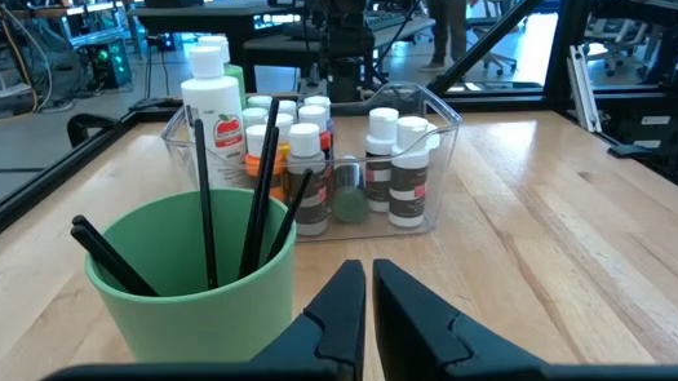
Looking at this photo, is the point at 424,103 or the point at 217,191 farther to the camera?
the point at 424,103

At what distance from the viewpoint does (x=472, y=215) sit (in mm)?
436

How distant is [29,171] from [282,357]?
328.6 cm

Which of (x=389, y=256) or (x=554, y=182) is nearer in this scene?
(x=389, y=256)

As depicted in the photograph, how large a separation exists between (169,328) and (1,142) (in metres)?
3.91

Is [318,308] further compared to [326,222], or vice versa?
[326,222]

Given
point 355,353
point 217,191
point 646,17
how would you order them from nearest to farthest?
point 355,353
point 217,191
point 646,17

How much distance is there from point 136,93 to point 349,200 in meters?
4.44

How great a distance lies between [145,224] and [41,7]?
15.611 ft

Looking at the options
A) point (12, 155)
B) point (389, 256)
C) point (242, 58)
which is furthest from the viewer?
point (12, 155)

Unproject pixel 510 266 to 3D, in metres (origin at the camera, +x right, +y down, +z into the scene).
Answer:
(0.146, 0.065, 0.359)

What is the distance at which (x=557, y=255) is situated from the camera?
374 mm

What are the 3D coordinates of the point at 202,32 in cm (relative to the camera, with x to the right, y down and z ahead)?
(-38.9, -44.6, 117.7)

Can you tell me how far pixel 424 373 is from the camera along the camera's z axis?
0.216ft

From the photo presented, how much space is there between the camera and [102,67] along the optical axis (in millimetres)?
4353

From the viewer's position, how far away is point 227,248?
0.23 m

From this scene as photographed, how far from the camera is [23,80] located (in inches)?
153.41

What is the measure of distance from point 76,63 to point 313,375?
5008 mm

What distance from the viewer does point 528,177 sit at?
0.51 meters

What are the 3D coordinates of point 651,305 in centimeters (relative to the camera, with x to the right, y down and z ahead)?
(23.5, 8.7, 31.8)

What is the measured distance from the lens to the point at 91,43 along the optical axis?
4.19 metres

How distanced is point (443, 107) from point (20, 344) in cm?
39.4

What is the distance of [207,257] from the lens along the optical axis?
21.7 centimetres
